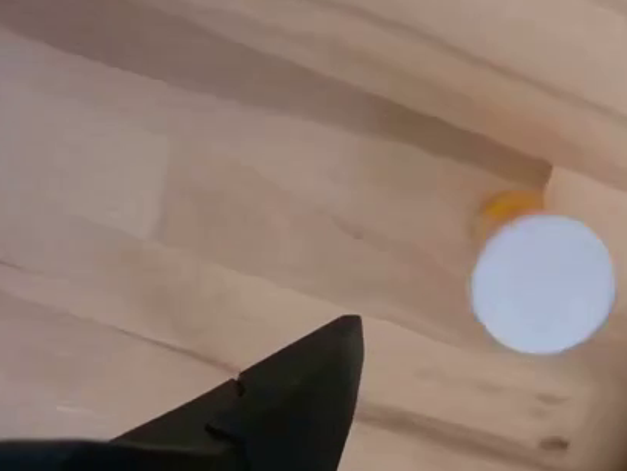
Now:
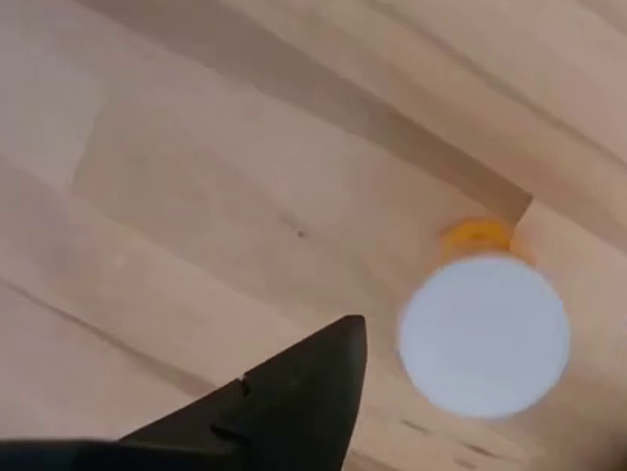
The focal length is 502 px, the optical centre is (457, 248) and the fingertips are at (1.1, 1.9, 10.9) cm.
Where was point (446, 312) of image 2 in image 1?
[510, 269]
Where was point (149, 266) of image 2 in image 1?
[236, 291]
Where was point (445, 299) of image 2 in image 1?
[507, 258]
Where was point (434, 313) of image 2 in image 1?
[500, 272]
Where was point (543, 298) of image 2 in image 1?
[586, 242]
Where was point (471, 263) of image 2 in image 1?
[518, 227]
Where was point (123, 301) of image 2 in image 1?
[218, 326]
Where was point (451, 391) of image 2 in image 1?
[526, 334]
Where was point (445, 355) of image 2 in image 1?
[516, 305]
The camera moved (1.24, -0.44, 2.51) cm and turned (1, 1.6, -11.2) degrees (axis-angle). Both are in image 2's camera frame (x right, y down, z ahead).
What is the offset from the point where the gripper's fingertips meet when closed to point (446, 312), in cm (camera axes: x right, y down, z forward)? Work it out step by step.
Match in image 1: (510, 269)
Lens distortion: small
Without the rotation = (510, 269) rotated by (-1, -1.6, 11.2) degrees = (490, 286)
Shift in x = 490 − 446 = 44 px
Pixels from centre = 490 − 457 = 33 px
Depth = (focal length × move right − pixels from centre × move ahead) / shift = (502 × 1.24 − 33 × 2.51) / 44 = (622.48 − 82.83) / 44 = 539.65 / 44 = 12.3 cm
Right of the camera = (x − centre x) × depth / focal length = (446 − 457) × 12.3 / 502 = -0.3 cm
Down from the camera = (y − centre y) × depth / focal length = (312 − 248) × 12.3 / 502 = 1.6 cm
Offset = (right, down, depth) − fingertips = (-0.3, 1.6, 12.3) − (1.1, 1.9, 10.9) = (-1.4, -0.3, 1.4) cm
Between the fingers? maybe
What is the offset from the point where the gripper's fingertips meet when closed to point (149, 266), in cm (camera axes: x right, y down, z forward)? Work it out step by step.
Match in image 1: (236, 291)
Lens distortion: small
Without the rotation = (236, 291) rotated by (-1, -1.6, 11.2) degrees = (214, 255)
Shift in x = 214 − 149 = 65 px
Pixels from centre = 214 − 457 = -243 px
Depth = (focal length × move right − pixels from centre × move ahead) / shift = (502 × 1.24 − (-243) × 2.51) / 65 = (622.48 − (-609.93)) / 65 = 1232.41 / 65 = 19.0 cm
Right of the camera = (x − centre x) × depth / focal length = (149 − 457) × 19.0 / 502 = -11.7 cm
Down from the camera = (y − centre y) × depth / focal length = (266 − 248) × 19.0 / 502 = 0.7 cm
Offset = (right, down, depth) − fingertips = (-11.7, 0.7, 19.0) − (1.1, 1.9, 10.9) = (-12.8, -1.2, 8.1) cm
Between the fingers? no
